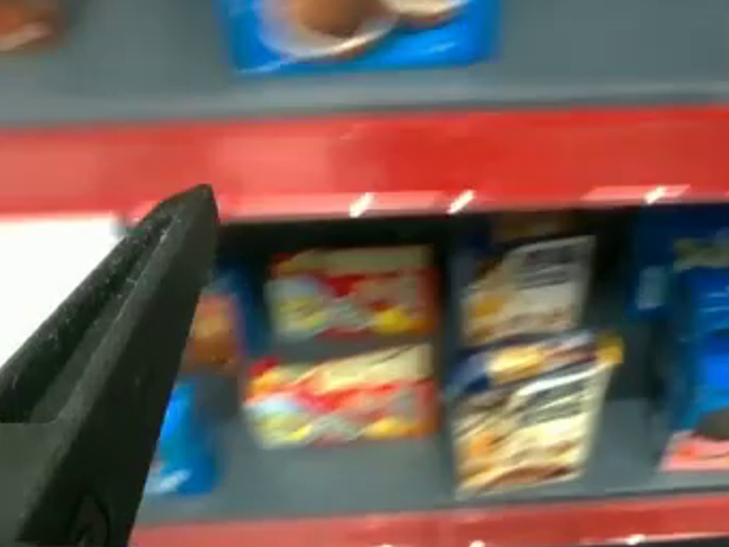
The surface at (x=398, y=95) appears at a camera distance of 27.6 centimeters.
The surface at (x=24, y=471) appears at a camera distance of 7.6 centimeters.
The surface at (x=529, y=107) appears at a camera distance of 27.2 centimeters.
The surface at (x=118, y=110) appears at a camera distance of 28.1 centimeters.
